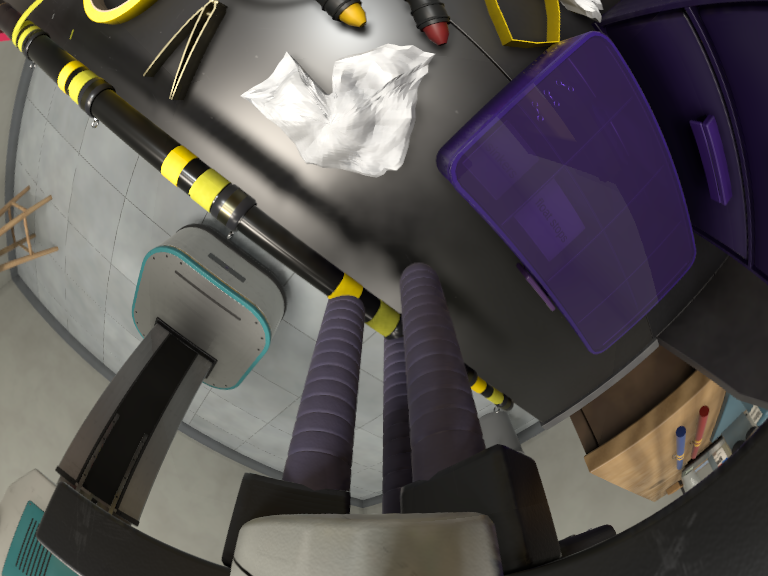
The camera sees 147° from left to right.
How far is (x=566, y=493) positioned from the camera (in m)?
1.087

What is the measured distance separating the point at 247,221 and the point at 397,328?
0.077m

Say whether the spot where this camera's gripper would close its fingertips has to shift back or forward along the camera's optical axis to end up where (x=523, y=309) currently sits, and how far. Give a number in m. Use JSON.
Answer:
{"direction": "forward", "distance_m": 0.033}

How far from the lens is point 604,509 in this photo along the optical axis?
34.06 inches

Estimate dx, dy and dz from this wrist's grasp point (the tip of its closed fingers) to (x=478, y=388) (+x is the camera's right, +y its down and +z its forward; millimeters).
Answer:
(51, 51, 15)

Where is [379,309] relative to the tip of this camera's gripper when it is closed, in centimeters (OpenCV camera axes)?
(-0.4, 0.4, -1.3)

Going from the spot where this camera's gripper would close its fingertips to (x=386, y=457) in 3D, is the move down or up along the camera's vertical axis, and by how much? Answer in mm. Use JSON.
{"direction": "down", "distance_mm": 49}

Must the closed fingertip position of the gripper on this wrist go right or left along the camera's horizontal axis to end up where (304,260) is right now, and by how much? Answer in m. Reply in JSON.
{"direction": "left", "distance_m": 0.034}

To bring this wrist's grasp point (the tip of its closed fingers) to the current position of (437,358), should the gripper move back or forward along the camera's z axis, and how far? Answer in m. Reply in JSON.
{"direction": "back", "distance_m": 0.066}

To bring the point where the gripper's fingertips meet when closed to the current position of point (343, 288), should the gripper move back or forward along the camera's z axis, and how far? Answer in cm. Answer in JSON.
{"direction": "back", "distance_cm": 2.0}

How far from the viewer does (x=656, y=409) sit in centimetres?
20.9

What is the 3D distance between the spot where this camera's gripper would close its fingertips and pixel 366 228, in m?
0.038

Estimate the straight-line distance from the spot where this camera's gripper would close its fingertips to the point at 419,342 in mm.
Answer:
59

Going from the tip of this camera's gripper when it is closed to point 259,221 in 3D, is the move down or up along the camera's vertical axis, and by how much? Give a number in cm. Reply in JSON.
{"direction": "up", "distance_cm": 3.1}

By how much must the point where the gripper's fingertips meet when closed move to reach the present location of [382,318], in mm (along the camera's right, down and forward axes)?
(-3, 7, -13)

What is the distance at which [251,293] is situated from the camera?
0.816m

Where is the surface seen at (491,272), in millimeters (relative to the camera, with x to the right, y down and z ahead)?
(61, -9, 161)

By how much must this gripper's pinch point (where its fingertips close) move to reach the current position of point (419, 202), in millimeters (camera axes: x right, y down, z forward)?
(15, -47, 0)
